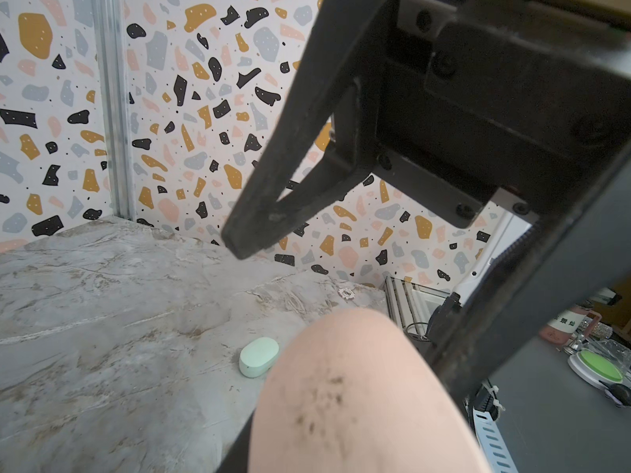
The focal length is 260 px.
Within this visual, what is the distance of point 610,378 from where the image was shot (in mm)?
475

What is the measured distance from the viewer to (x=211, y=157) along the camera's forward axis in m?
0.688

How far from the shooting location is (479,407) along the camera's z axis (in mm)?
80

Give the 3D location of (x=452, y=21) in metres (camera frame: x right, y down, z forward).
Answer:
(0.036, -0.052, 0.069)

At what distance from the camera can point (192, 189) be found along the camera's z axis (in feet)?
2.367

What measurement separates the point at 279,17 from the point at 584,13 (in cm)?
64.9

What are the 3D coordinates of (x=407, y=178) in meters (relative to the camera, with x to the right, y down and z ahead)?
(0.042, -0.024, 0.119)

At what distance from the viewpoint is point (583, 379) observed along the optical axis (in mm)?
499

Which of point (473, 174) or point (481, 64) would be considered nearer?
point (481, 64)

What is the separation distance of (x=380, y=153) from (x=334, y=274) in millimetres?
642

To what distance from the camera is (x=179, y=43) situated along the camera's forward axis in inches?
24.17

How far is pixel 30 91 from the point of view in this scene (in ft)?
1.672

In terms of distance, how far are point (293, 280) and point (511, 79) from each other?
0.567 meters

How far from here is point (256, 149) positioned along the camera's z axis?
0.668m

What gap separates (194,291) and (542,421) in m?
0.631

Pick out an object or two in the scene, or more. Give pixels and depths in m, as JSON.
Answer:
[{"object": "mint green pebble-shaped case", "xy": [258, 356], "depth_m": 0.371}]

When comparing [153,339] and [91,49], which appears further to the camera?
[91,49]
